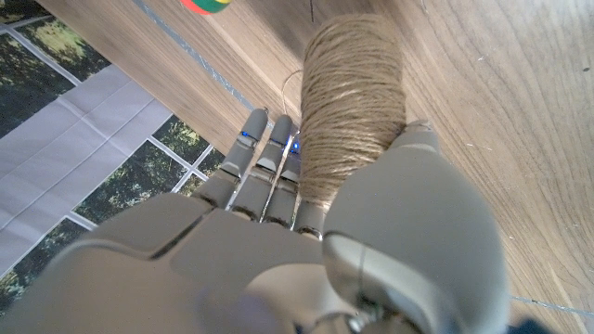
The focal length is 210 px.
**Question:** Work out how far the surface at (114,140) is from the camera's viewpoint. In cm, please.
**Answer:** 45.8 cm.

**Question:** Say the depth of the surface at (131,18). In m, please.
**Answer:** 0.328 m.

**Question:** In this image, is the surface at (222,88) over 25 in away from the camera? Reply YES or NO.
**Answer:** NO.

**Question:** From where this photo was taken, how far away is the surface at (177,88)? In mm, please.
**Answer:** 427 mm.

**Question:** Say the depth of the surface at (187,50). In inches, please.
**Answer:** 12.9 in.

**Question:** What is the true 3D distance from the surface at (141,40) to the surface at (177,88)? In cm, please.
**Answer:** 8.8 cm.

